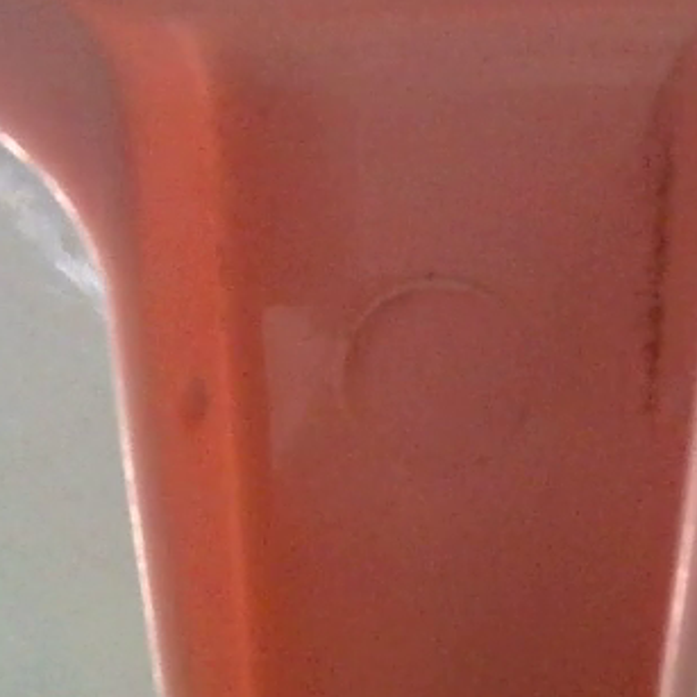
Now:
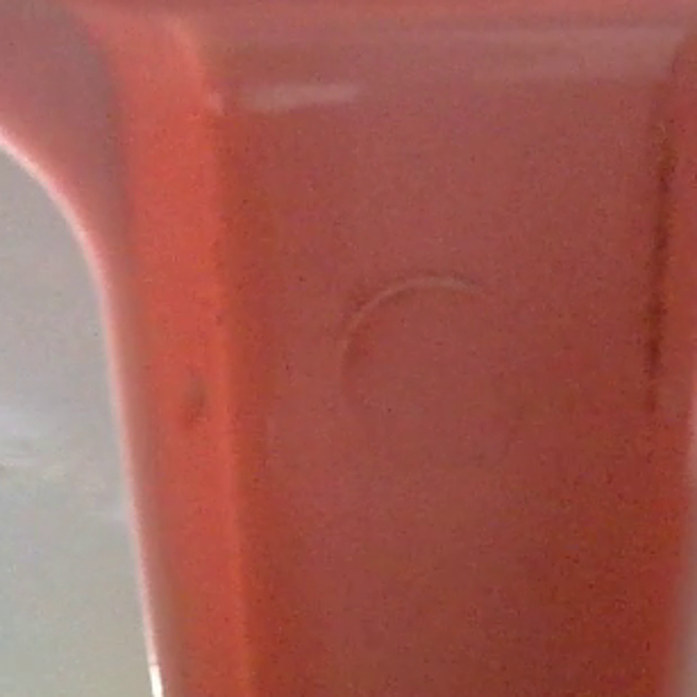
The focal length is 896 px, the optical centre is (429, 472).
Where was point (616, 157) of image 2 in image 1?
moved
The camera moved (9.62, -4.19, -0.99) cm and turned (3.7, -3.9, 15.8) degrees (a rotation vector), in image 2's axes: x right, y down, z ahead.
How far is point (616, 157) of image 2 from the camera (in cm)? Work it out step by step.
In image 1: it moved, so can't triangulate
Depth: about 4.7 cm
